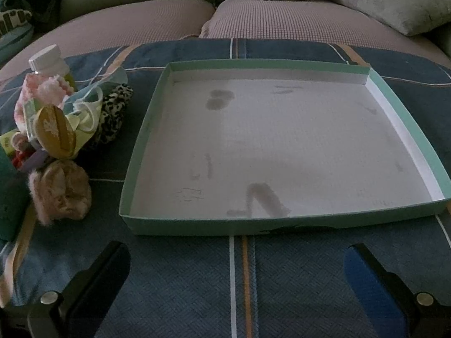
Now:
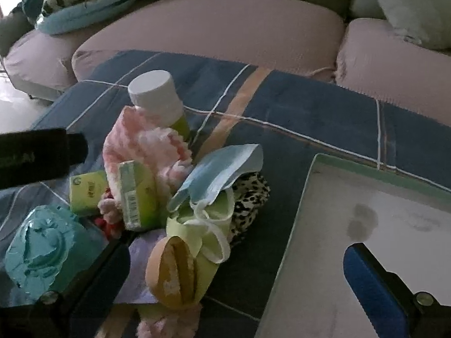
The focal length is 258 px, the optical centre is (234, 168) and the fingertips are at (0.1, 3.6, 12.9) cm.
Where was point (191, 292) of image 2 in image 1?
[71, 146]
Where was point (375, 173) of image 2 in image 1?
[224, 63]
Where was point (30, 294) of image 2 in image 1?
out of view
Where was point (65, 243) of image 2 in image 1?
out of view
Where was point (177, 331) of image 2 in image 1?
[67, 197]
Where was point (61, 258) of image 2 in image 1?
out of view
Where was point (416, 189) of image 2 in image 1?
[268, 66]
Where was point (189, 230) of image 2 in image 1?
[70, 117]
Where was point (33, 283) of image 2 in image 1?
out of view
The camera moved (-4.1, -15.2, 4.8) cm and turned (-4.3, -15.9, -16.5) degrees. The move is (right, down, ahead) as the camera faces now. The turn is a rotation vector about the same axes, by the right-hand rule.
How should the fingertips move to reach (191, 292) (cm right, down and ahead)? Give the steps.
In image 1: (71, 146)
Lens distortion: too large to triangulate
Estimated depth ≈ 16.4 cm
Right of the camera ≈ -3.0 cm
Down from the camera ≈ 8.7 cm
Offset = (right, down, depth) − fingertips = (-3.0, 8.7, 16.4) − (0.1, 3.6, 12.9) = (-3.1, 5.1, 3.5) cm
Between the fingers? no
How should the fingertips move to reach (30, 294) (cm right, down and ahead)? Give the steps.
In image 1: out of view, so can't triangulate
Estimated depth ≈ 13.3 cm
Right of the camera ≈ -15.7 cm
Down from the camera ≈ 9.7 cm
Offset = (right, down, depth) − fingertips = (-15.7, 9.7, 13.3) − (0.1, 3.6, 12.9) = (-15.8, 6.1, 0.4) cm
Between the fingers? no
